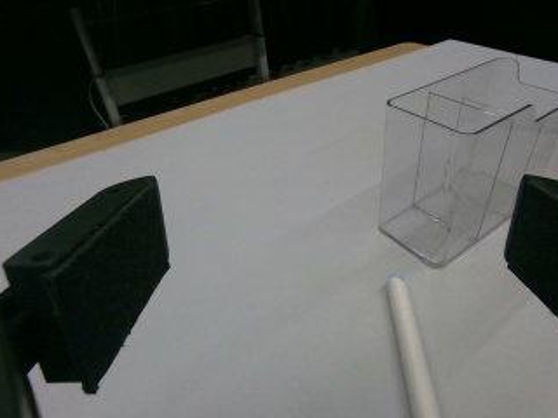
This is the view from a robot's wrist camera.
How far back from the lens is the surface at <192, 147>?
42.7 cm
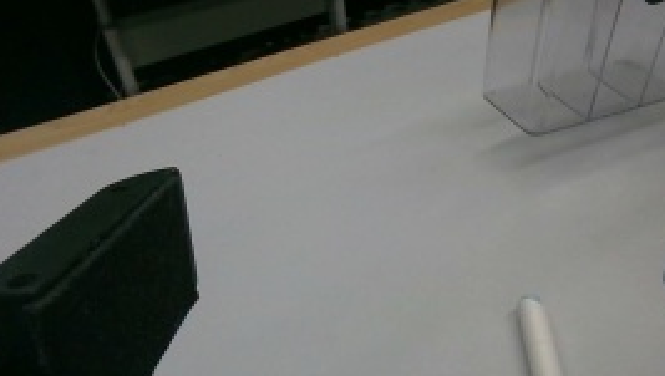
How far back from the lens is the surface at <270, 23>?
197.1 cm
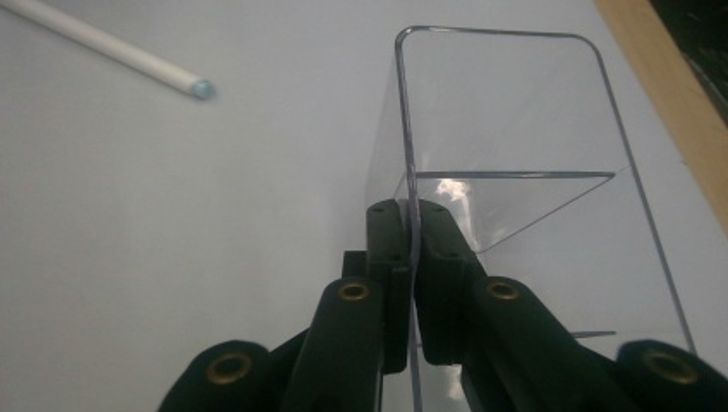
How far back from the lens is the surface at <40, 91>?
20.7 cm
